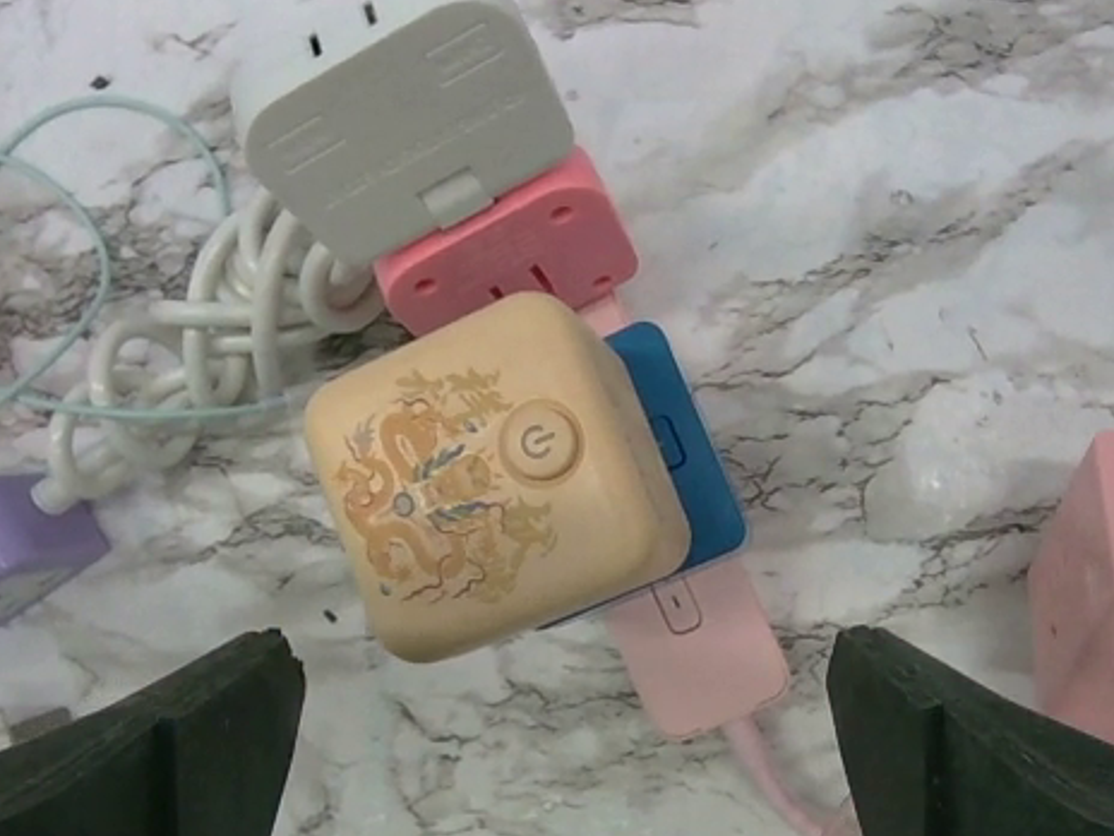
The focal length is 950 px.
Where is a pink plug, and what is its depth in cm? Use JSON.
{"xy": [555, 236], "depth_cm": 24.4}
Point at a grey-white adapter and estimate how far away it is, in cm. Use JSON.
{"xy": [394, 104], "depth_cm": 19.4}
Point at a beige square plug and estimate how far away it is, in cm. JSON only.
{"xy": [490, 464], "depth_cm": 16.8}
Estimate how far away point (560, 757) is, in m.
0.313
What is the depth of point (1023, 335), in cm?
29.0
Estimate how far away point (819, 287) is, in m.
0.301
